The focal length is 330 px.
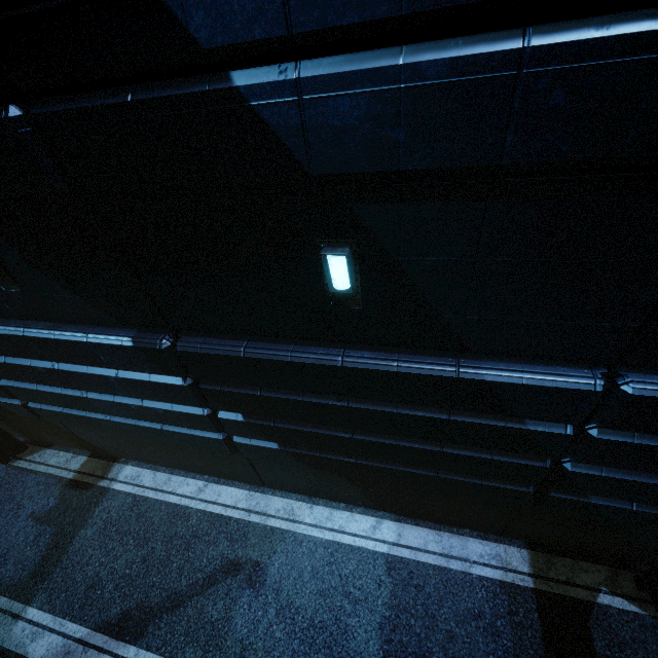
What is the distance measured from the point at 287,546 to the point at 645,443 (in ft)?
24.7

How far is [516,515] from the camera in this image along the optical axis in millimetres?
6871

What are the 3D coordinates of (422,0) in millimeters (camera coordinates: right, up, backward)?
(566, 1997, -2000)

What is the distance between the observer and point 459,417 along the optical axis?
4738mm

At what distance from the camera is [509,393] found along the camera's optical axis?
4.12 metres

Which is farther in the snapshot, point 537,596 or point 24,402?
point 24,402

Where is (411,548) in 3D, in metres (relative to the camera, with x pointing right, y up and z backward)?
(1.96, -5.20, -7.79)

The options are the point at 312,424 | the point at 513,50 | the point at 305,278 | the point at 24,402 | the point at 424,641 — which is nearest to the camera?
the point at 513,50

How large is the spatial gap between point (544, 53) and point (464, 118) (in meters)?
0.52

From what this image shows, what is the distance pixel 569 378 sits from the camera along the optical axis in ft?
12.6

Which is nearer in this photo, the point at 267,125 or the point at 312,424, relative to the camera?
the point at 267,125

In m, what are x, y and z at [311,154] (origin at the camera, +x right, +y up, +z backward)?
(-0.15, 1.46, -2.75)

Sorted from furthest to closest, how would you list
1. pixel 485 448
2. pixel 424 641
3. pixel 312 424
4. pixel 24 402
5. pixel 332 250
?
pixel 24 402 > pixel 424 641 > pixel 312 424 > pixel 485 448 > pixel 332 250

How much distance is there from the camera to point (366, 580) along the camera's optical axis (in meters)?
7.45

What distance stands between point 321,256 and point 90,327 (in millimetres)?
4802

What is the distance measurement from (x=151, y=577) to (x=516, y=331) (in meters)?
9.81

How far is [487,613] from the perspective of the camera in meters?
6.80

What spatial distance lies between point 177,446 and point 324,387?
19.2ft

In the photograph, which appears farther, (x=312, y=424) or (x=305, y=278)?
(x=312, y=424)

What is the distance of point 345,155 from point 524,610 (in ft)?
30.0

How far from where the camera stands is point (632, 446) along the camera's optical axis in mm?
4262

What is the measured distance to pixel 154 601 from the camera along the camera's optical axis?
7645 mm

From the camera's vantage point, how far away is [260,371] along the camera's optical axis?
5066mm
